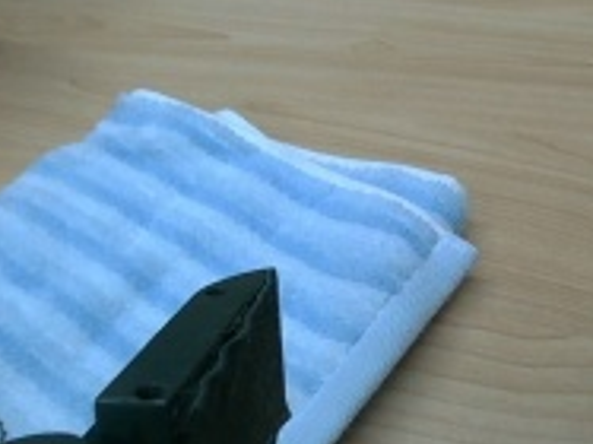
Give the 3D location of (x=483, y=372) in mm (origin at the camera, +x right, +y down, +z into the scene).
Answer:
(52, 42, 184)

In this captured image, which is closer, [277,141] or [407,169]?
[407,169]

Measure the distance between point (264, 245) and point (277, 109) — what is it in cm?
9.7

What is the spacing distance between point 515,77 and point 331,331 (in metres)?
0.160

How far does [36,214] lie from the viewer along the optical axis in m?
0.242

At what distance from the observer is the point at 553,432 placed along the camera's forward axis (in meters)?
0.166

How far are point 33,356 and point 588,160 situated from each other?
0.626 feet

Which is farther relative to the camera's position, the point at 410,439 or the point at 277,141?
the point at 277,141

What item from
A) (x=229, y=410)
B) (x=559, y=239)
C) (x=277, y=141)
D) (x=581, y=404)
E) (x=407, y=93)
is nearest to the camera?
(x=229, y=410)

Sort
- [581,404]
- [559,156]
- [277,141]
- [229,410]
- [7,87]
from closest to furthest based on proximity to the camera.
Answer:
[229,410]
[581,404]
[559,156]
[277,141]
[7,87]

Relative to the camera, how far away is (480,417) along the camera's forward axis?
0.175m

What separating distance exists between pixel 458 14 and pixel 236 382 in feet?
0.973

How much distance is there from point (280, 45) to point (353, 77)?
4.9 centimetres

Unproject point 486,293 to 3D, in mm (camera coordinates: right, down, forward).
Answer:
(58, 22, 205)

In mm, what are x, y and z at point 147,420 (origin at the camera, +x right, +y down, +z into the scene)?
(-14, 19, 68)

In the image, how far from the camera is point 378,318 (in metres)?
0.186

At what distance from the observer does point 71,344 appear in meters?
0.206

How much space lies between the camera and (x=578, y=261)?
0.207 m

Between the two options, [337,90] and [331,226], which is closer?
[331,226]

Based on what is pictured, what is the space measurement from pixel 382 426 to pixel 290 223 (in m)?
0.075

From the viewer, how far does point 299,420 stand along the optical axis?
0.169m

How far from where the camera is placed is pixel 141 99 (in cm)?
27.7

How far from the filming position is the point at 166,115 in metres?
0.267
